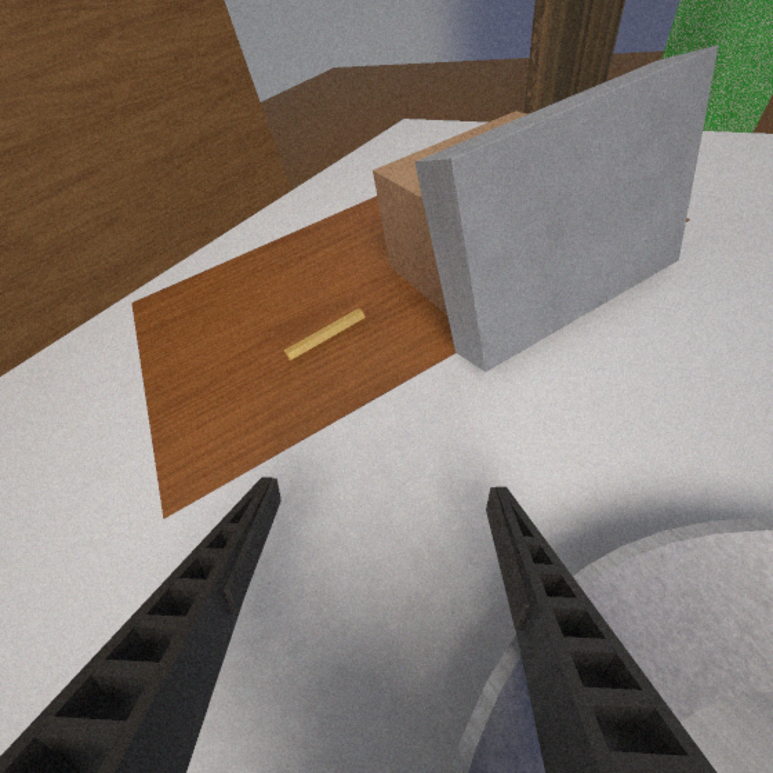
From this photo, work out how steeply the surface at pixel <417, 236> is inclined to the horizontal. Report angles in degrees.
90
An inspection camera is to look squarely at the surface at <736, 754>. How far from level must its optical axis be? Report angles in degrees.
90
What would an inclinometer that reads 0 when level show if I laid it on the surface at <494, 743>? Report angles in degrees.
33
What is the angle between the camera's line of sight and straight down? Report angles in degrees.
40
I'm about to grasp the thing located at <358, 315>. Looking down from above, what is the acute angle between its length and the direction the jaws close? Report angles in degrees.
37
